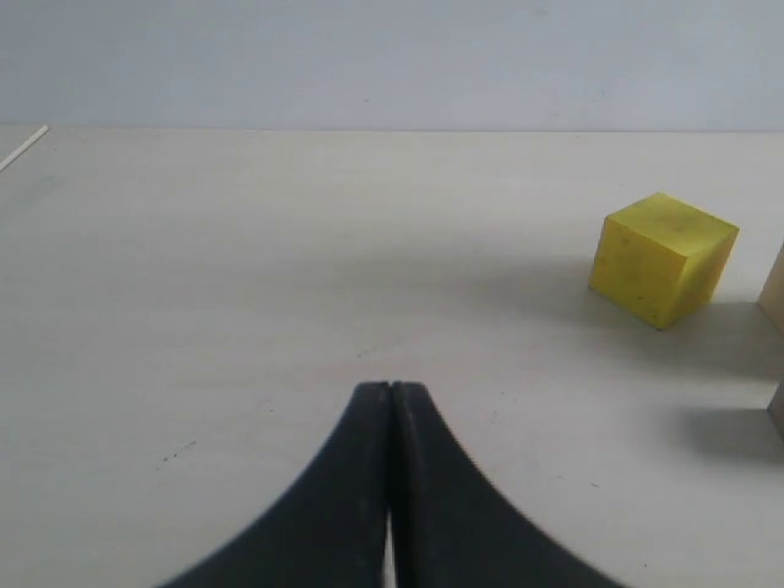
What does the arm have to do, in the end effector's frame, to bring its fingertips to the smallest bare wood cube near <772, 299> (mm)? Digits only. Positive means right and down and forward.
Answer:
255, 92, 274
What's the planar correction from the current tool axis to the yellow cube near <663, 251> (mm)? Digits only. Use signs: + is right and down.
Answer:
167, 51
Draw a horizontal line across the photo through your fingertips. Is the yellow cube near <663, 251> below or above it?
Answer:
above
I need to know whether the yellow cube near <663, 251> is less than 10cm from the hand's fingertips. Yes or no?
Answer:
no
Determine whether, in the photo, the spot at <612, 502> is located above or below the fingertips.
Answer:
below
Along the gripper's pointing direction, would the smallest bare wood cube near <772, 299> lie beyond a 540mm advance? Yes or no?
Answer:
no
